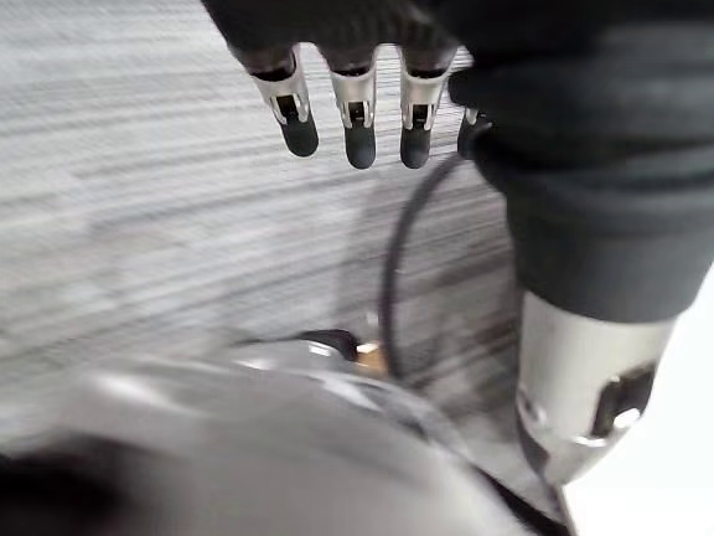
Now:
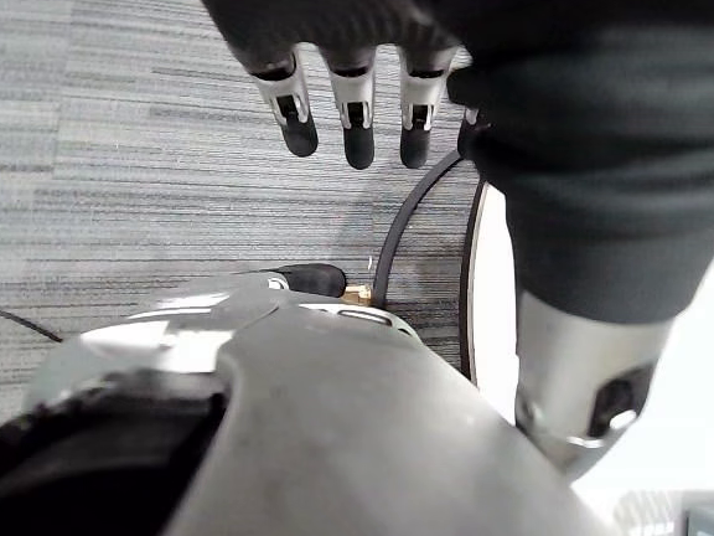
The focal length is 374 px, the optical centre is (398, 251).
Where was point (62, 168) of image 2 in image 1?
out of view
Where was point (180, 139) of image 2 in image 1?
[109, 243]
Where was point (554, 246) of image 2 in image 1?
on the gripper
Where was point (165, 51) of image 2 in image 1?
[57, 137]
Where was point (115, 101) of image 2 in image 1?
[9, 214]
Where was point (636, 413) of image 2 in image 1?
on the gripper
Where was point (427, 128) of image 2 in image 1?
on the gripper
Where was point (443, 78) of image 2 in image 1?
on the gripper
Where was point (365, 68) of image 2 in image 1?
on the gripper
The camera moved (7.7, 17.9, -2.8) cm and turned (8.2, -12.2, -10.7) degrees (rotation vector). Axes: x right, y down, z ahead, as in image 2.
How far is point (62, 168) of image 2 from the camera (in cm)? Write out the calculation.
Match in image 1: out of view, so can't triangulate
Depth by eye ≈ 55.2 cm
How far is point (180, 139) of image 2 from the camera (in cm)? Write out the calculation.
Match in image 1: (109, 243)
Lens distortion: small
With the camera's turn undone = (109, 243) rotated by (-8.2, 12.2, 10.7) degrees = (221, 254)
Shift in y = 254 - 139 = 115 px
Pixels from centre = 254 - 251 = 3 px
Depth = (focal length × move down - pixels from centre × move ahead) / shift = (374 × 17.9 - 3 × (-2.8)) / 115 = (6694.6 - (-8.4)) / 115 = 6703 / 115 = 58.3 cm
